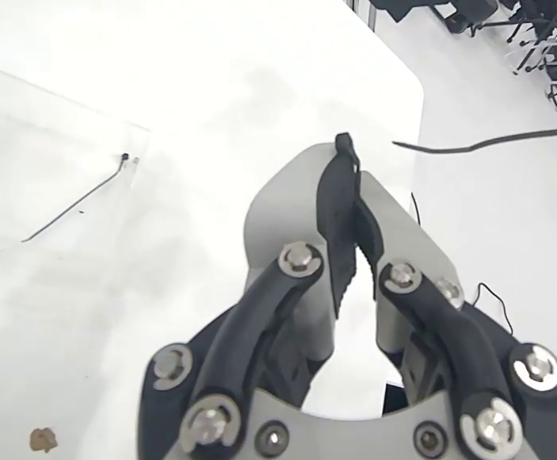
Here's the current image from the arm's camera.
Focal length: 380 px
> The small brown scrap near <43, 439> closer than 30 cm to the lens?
yes
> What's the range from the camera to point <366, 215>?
11 cm
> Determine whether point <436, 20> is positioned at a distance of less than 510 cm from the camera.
yes
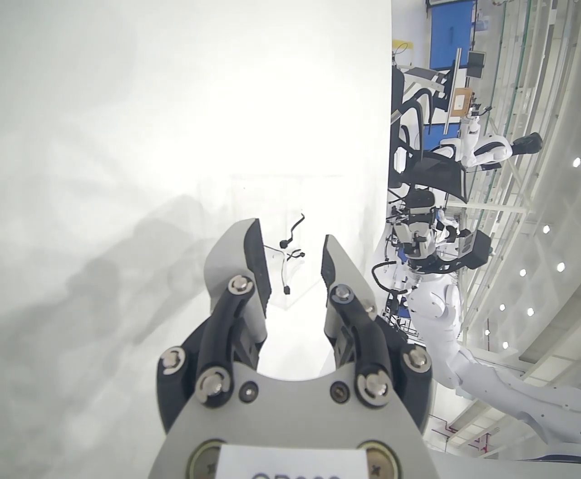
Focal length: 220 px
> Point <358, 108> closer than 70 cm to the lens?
yes
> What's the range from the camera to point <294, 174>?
20 cm
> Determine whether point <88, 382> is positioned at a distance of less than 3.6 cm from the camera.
no
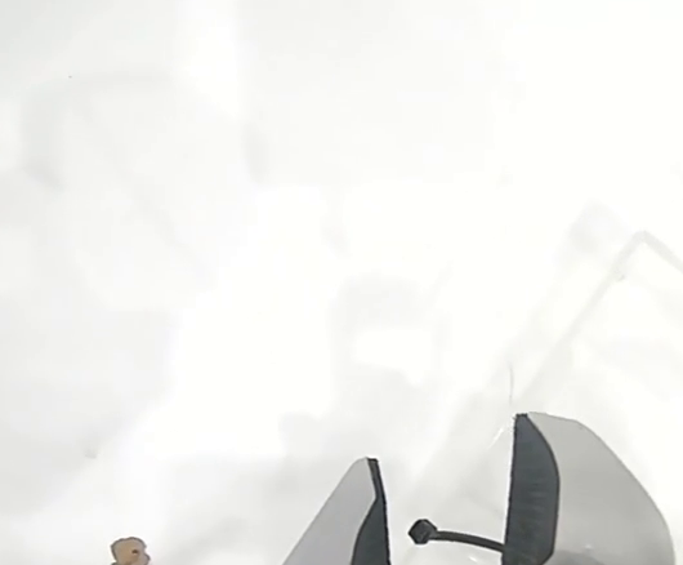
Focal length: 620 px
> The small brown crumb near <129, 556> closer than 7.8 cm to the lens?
no
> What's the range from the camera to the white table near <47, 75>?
18 cm
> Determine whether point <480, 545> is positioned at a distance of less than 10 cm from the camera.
no
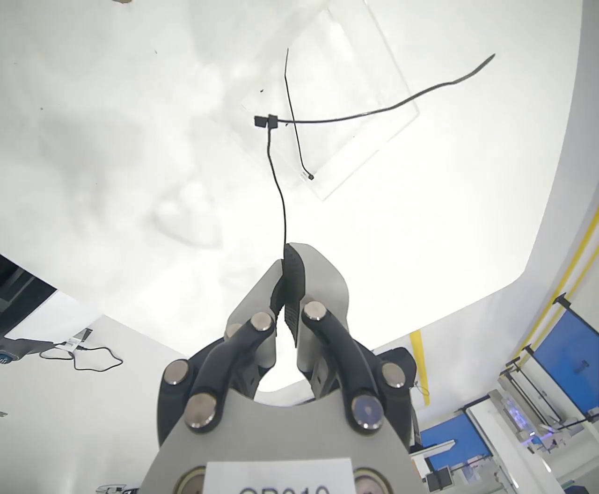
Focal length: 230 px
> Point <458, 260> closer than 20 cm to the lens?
no
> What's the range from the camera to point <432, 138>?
21 cm
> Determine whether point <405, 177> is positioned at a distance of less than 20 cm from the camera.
no
